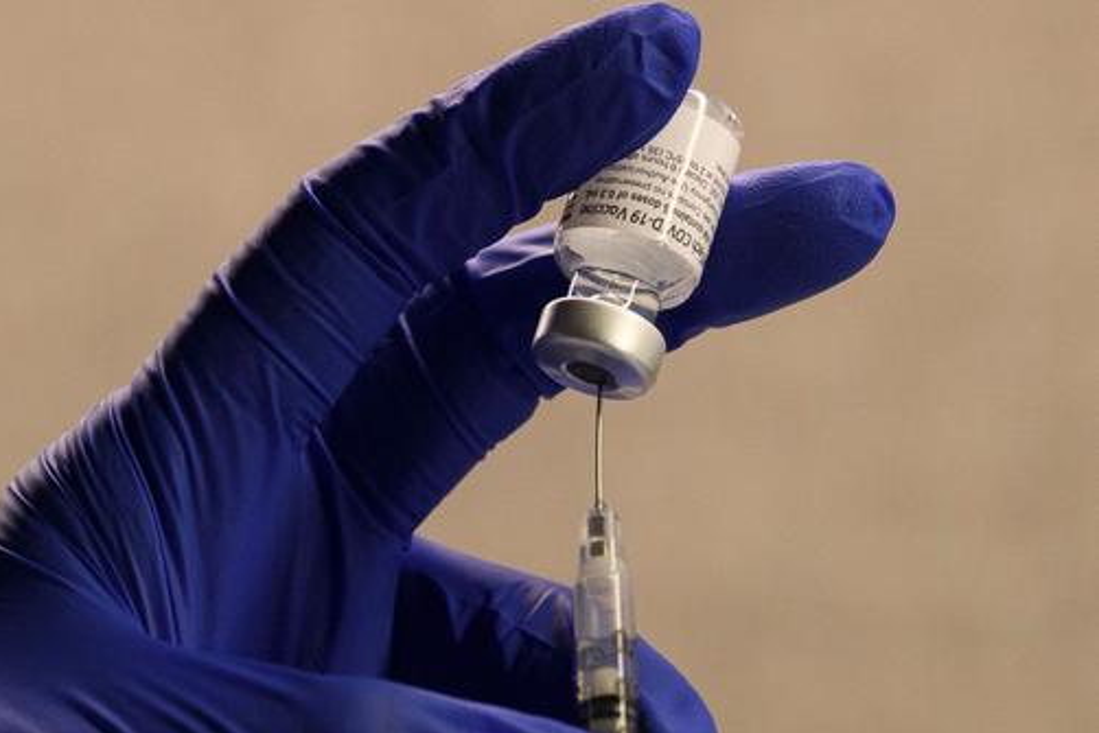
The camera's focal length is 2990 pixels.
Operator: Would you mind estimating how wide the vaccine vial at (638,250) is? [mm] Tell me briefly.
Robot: Side to side, the width of the vaccine vial at (638,250) is about 14 mm.
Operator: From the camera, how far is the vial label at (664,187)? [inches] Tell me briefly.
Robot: From the viewpoint of this photo, the vial label at (664,187) is 11.2 in away.
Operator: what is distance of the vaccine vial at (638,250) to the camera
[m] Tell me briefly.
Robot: Relative to the camera, the vaccine vial at (638,250) sits at a depth of 0.286 m.
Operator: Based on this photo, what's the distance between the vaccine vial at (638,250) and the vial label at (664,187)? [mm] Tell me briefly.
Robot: The vaccine vial at (638,250) and the vial label at (664,187) are 7 mm apart.
